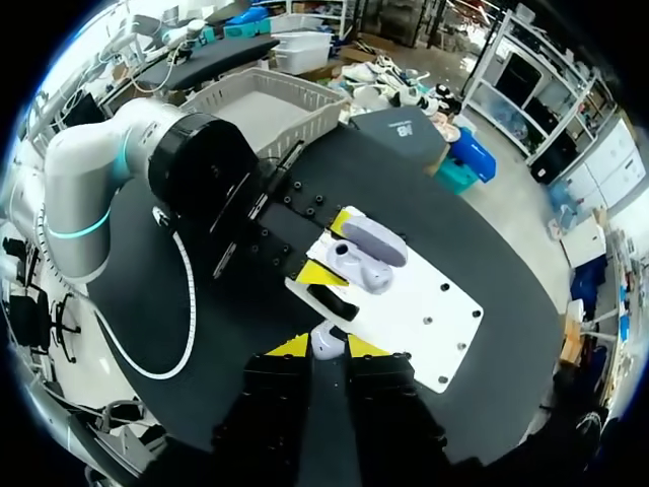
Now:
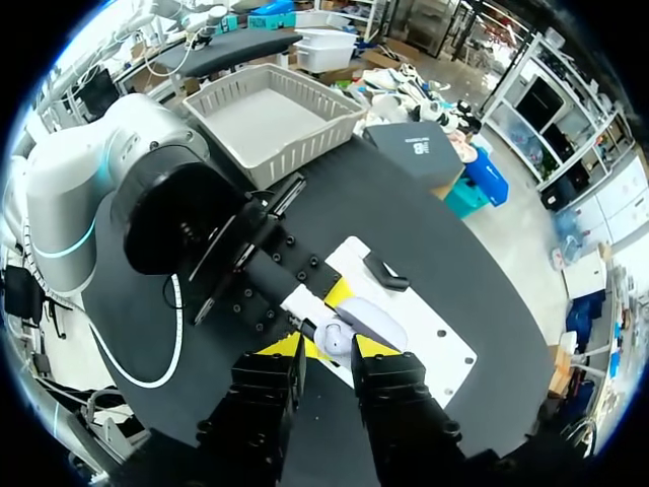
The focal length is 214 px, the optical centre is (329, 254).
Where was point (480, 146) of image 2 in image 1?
[463, 126]
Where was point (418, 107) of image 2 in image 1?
[397, 93]
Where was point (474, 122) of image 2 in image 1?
[454, 103]
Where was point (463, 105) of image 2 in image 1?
[442, 88]
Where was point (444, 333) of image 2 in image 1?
[447, 286]
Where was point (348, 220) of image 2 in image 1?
[344, 194]
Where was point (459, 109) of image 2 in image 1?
[438, 92]
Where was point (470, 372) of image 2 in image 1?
[478, 328]
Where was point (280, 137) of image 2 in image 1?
[273, 131]
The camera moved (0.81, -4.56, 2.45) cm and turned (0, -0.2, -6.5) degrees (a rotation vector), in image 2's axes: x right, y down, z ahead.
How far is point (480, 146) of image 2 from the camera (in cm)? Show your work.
In image 1: (463, 126)
Lens distortion: too large to triangulate
Depth ≈ 101.6 cm
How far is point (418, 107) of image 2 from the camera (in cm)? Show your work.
In image 1: (397, 93)
Lens distortion: too large to triangulate
Depth ≈ 59.4 cm
